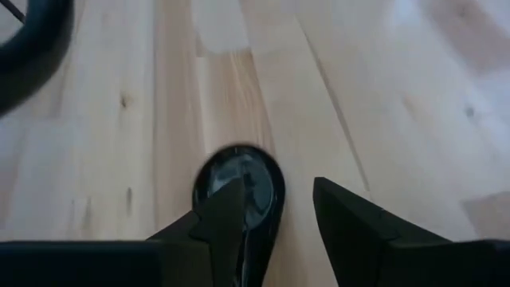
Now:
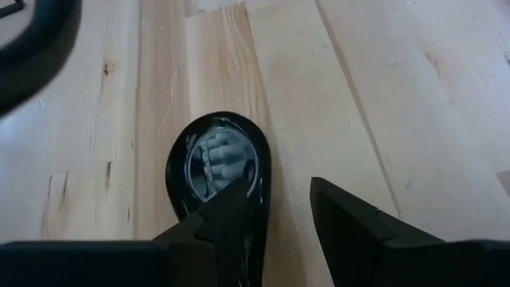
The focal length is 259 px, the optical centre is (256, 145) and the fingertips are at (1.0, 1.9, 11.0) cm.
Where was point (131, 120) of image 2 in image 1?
[150, 151]
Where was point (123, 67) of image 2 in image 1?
[140, 102]
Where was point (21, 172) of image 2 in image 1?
[44, 197]
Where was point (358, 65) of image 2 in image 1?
[348, 108]
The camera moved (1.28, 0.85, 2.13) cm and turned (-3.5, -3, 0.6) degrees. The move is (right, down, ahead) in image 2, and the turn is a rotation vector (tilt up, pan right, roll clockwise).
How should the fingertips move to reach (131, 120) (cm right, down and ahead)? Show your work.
In image 1: (150, 151)
Lens distortion: small
Without the rotation = (150, 151) rotated by (3.5, 3, -0.6) degrees = (165, 136)
Parallax in x = 165 - 131 = 34 px
Pixels from centre = 165 - 256 = -91 px
Depth = (focal length × move right - pixels from centre × move ahead) / parallax = (259 × 1.28 - (-91) × 2.13) / 34 = (331.52 - (-193.83)) / 34 = 525.35 / 34 = 15.5 cm
Right of the camera = (x - centre x) × depth / focal length = (131 - 256) × 15.5 / 259 = -7.5 cm
Down from the camera = (y - centre y) × depth / focal length = (120 - 145) × 15.5 / 259 = -1.5 cm
Offset = (right, down, depth) - fingertips = (-7.5, -1.5, 15.5) - (1.0, 1.9, 11.0) = (-8.5, -3.4, 4.5) cm
Between the fingers? no
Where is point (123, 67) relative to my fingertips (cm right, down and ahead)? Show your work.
In image 1: (140, 102)
Lens distortion: small
Without the rotation = (140, 102) rotated by (3.5, 3, -0.6) degrees = (154, 88)
Parallax in x = 154 - 123 = 31 px
Pixels from centre = 154 - 256 = -102 px
Depth = (focal length × move right - pixels from centre × move ahead) / parallax = (259 × 1.28 - (-102) × 2.13) / 31 = (331.52 - (-217.26)) / 31 = 548.78 / 31 = 17.7 cm
Right of the camera = (x - centre x) × depth / focal length = (123 - 256) × 17.7 / 259 = -9.1 cm
Down from the camera = (y - centre y) × depth / focal length = (67 - 145) × 17.7 / 259 = -5.3 cm
Offset = (right, down, depth) - fingertips = (-9.1, -5.3, 17.7) - (1.0, 1.9, 11.0) = (-10.1, -7.2, 6.7) cm
Between the fingers? no
